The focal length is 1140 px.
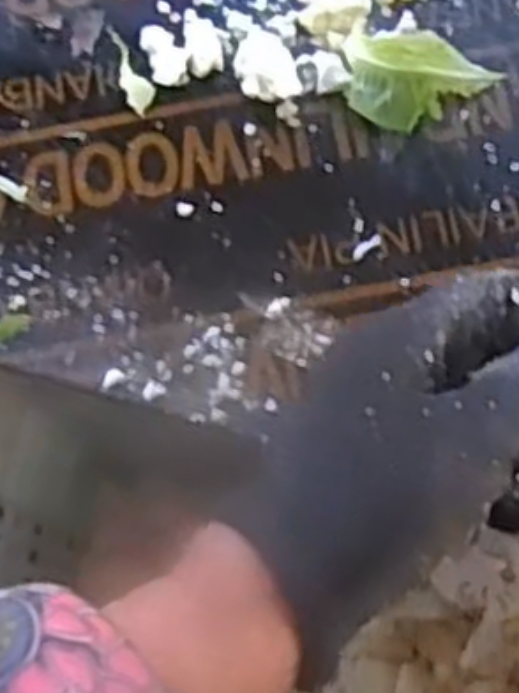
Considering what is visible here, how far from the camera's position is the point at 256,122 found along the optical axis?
0.484 metres

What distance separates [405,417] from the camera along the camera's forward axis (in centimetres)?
31.4

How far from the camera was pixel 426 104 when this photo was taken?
47.2 centimetres

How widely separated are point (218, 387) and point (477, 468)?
166 millimetres

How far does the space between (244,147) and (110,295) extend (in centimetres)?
8.4

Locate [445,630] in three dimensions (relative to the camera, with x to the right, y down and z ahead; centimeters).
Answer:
(9.1, 13.8, 55.7)

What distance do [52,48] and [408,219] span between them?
0.175m

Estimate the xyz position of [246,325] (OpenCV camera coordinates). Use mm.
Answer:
(-5, -9, 462)

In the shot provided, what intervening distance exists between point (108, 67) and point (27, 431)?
0.664 feet

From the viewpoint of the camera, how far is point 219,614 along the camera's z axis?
0.988ft

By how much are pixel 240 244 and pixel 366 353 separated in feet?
0.499

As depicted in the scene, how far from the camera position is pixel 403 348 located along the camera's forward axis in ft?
1.085

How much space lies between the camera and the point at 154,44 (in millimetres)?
492

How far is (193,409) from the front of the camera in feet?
1.492

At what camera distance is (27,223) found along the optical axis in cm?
48.0

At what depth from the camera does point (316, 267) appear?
1.528 feet

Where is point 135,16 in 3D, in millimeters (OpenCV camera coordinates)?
(-54, -144, 499)
